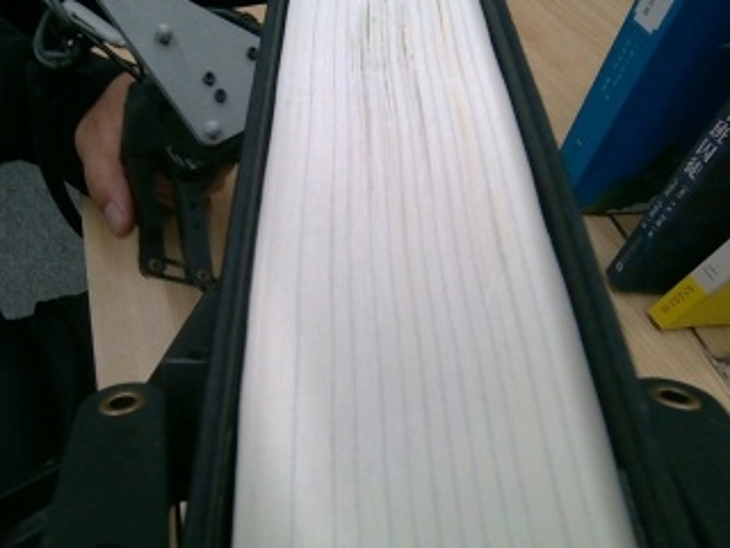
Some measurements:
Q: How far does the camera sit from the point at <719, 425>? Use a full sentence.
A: By my estimate, the point at <719, 425> is 6.9 cm from the camera.
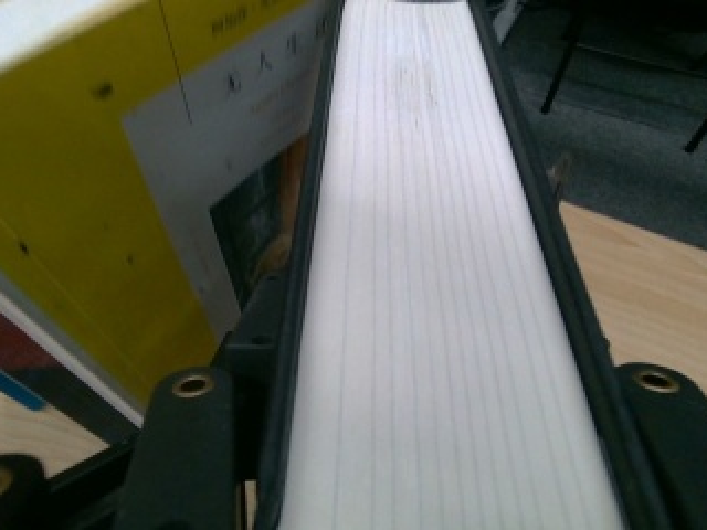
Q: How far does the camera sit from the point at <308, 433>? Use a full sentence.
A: By my estimate, the point at <308, 433> is 6.6 cm from the camera.
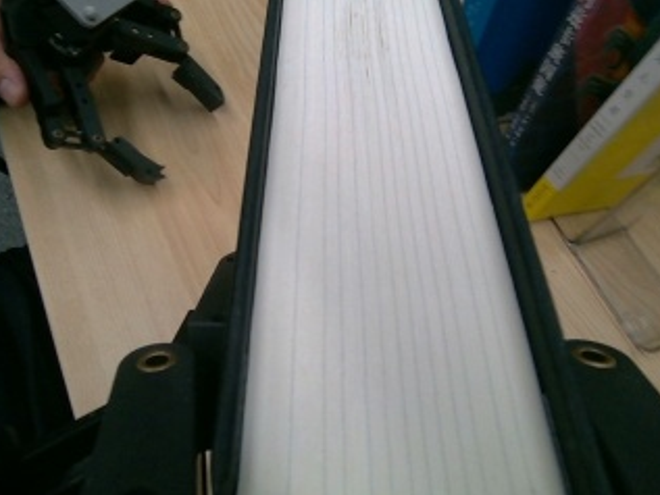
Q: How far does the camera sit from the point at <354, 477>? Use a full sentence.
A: By my estimate, the point at <354, 477> is 6.1 cm from the camera.
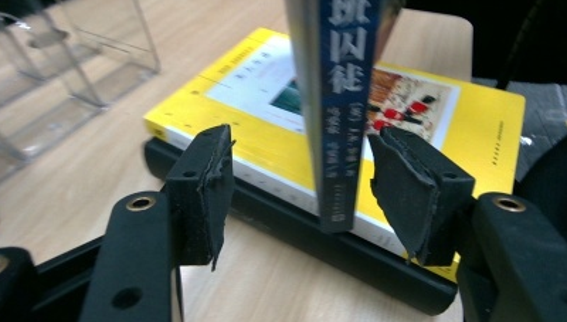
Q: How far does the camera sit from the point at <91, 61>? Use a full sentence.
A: By my estimate, the point at <91, 61> is 36.1 cm from the camera.
